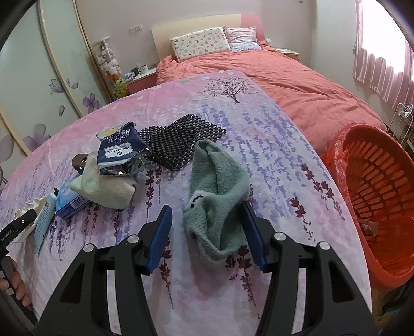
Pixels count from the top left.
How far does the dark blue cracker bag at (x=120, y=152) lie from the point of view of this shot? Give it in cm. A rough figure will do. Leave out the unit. 13
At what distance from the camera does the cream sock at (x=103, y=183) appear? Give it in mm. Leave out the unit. 124
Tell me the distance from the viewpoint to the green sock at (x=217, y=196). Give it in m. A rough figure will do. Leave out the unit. 0.11
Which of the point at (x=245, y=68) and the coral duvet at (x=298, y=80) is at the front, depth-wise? coral duvet at (x=298, y=80)
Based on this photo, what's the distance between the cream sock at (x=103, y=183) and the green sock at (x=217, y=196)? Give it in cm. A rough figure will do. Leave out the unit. 10
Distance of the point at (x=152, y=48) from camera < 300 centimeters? Yes.
